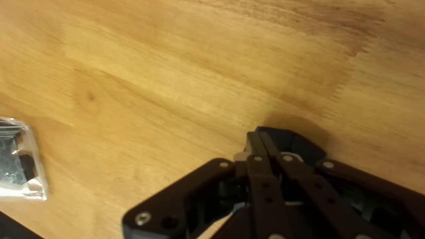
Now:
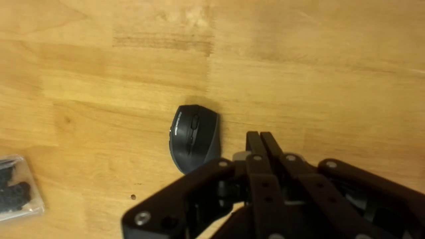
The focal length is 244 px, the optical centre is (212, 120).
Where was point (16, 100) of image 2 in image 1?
[28, 49]
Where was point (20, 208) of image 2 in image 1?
[20, 186]
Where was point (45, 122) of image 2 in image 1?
[61, 91]
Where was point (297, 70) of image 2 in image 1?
out of view
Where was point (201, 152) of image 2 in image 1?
hidden
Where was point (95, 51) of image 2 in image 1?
[148, 0]
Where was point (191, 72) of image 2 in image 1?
[307, 78]
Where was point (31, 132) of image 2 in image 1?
[42, 98]
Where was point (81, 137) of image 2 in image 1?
[105, 125]
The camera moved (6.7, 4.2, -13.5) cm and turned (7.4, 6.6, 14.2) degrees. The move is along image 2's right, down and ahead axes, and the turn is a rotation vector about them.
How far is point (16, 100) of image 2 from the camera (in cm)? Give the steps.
Match in image 1: (28, 49)
Lens distortion: small
Without the rotation = (28, 49) rotated by (-7.4, -6.6, -14.2) degrees = (-26, 131)
Disparity in x = -26 - 16 = -42 px
Pixels from centre = -26 - 212 = -238 px
Depth = (focal length × move right - pixels from centre × move ahead) / disparity = (244 × 6.7 - (-238) × (-13.5)) / (-42) = (1634.8 - 3213) / (-42) = -1578.2 / (-42) = 37.6 cm
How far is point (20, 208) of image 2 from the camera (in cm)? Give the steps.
Match in image 1: (20, 186)
Lens distortion: small
Without the rotation = (20, 186) rotated by (-7.4, -6.6, -14.2) degrees = (-13, 288)
Disparity in y = 288 - 208 = 80 px
Pixels from centre = 288 - 120 = 168 px
Depth = (focal length × move down - pixels from centre × move ahead) / disparity = (244 × 4.2 - 168 × (-13.5)) / 80 = (1024.8 - (-2268)) / 80 = 3292.8 / 80 = 41.2 cm
